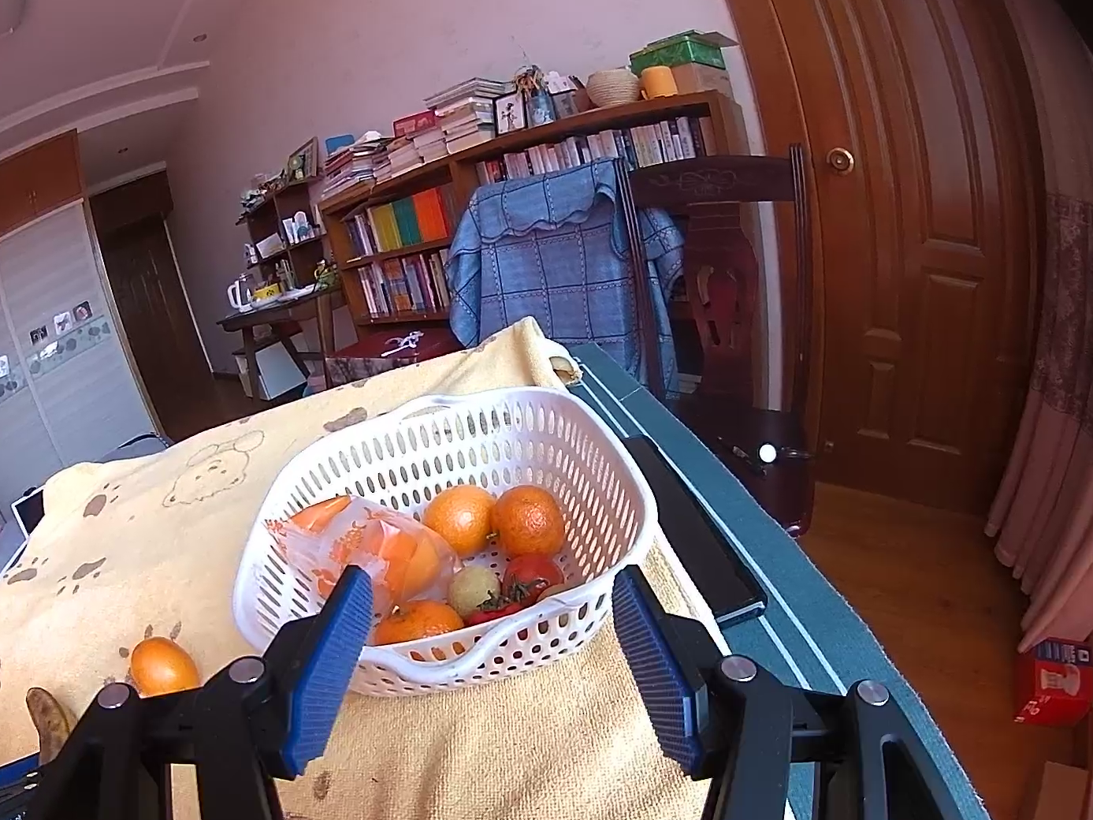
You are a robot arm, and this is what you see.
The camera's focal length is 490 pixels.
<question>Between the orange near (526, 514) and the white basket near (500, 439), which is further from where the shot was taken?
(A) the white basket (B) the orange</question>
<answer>(A) the white basket</answer>
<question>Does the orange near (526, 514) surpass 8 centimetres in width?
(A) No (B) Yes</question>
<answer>(A) No</answer>
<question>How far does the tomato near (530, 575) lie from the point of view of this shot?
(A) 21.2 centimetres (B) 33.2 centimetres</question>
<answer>(A) 21.2 centimetres</answer>
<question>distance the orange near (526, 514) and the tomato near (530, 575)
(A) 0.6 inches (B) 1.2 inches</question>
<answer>(B) 1.2 inches</answer>
